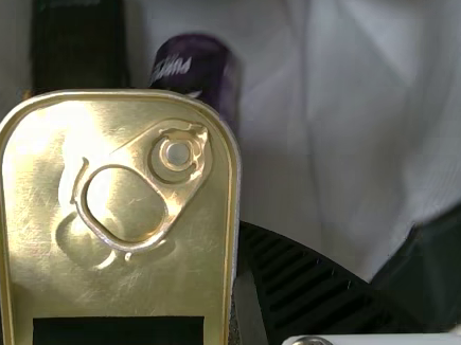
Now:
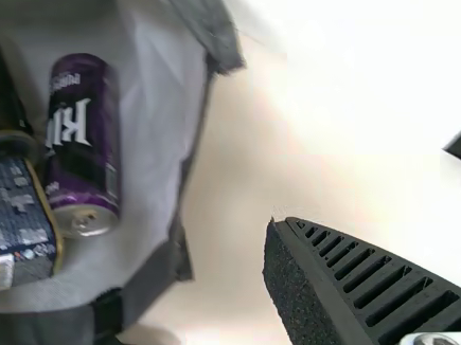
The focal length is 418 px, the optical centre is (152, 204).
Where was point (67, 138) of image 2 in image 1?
hidden
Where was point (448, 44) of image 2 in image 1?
out of view
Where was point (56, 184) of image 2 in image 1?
hidden
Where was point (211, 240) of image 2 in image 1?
hidden
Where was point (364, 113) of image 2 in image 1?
out of view
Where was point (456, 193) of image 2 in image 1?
out of view
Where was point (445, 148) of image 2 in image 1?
out of view
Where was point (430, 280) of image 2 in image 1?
on the gripper
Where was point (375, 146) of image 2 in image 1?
out of view
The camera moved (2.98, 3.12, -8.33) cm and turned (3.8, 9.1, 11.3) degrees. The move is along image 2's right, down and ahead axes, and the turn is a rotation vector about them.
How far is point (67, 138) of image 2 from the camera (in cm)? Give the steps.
In image 1: hidden, so can't triangulate
Depth by eye ≈ 30.6 cm
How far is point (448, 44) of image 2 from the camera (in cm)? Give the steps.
In image 1: out of view, so can't triangulate
Depth by eye ≈ 32.3 cm
